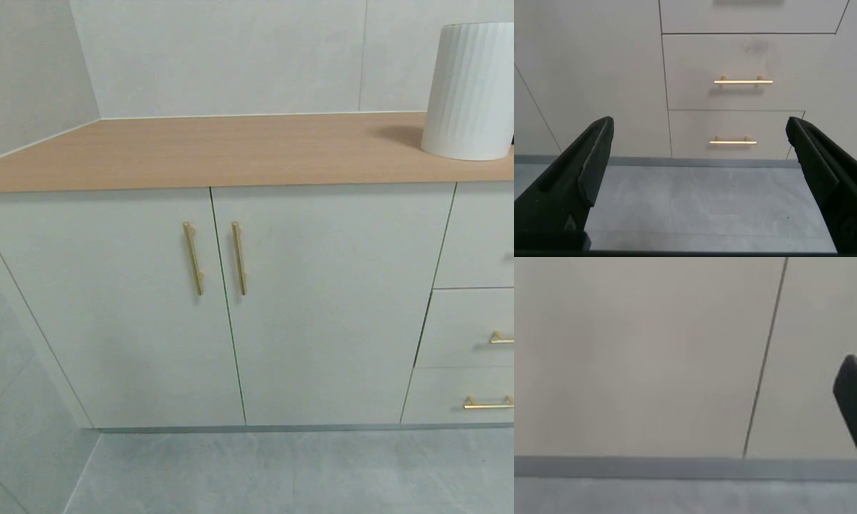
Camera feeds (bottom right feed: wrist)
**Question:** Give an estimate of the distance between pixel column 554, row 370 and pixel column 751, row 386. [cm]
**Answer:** It's about 24.7 cm.

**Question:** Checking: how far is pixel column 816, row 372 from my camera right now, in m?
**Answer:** Close to 0.722 m.

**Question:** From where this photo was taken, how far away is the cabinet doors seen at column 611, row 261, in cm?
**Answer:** Roughly 59.3 cm from the viewpoint.

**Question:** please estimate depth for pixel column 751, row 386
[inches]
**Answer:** About 28.6 in from the camera.

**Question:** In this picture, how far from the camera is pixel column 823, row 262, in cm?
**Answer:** It's 62.5 cm away.

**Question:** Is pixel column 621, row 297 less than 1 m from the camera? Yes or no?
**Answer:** yes

